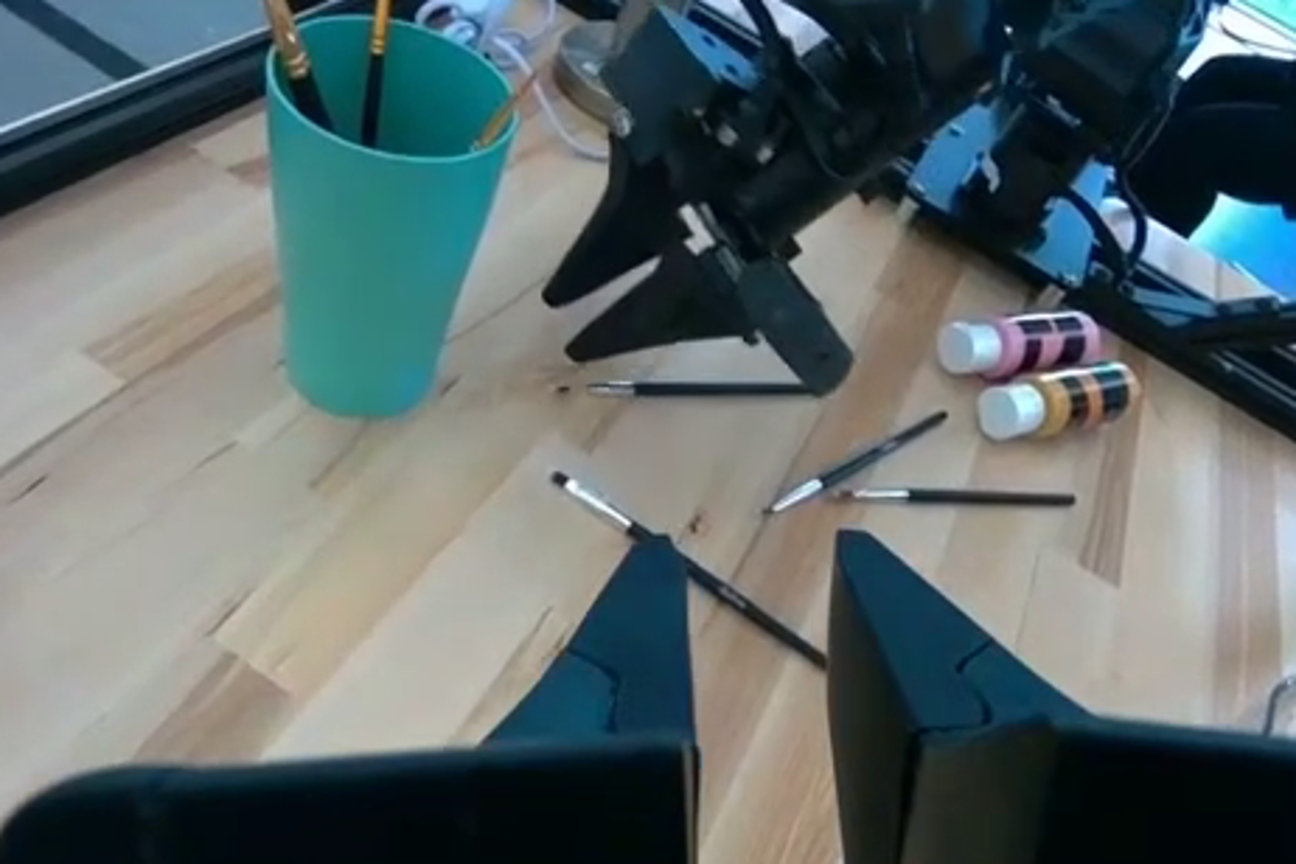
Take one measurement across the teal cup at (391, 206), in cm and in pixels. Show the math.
Real span ≈ 14.0 cm
Endpoints: (391, 26), (391, 413)
Apparent span = 413 − 26 = 387 px
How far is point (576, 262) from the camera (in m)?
0.405
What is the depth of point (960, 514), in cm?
43.4
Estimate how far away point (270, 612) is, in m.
0.299
